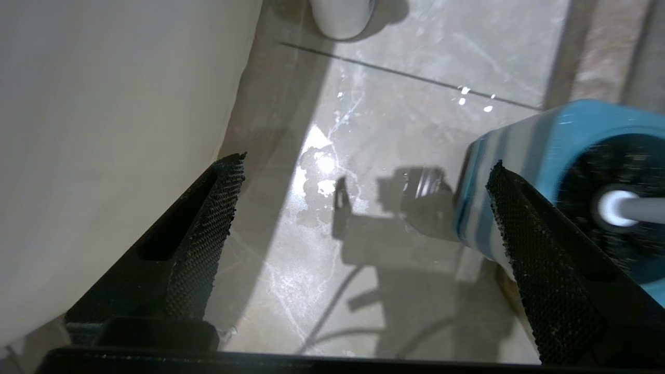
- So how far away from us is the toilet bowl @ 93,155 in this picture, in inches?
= 8.0
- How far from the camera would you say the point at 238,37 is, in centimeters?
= 33.3
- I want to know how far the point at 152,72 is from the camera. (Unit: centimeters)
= 23.0
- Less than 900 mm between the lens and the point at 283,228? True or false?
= true
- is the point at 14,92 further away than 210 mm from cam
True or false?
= false
